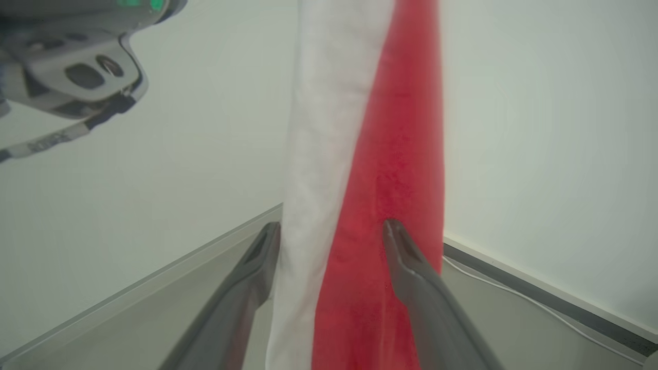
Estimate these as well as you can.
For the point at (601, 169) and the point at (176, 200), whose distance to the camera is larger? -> The point at (176, 200)
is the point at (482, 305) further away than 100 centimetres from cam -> No
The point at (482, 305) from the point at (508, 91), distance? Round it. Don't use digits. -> Forty-four centimetres
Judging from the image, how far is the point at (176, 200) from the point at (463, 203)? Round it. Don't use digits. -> Seventy centimetres
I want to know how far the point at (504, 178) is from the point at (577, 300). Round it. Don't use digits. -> Twenty-eight centimetres
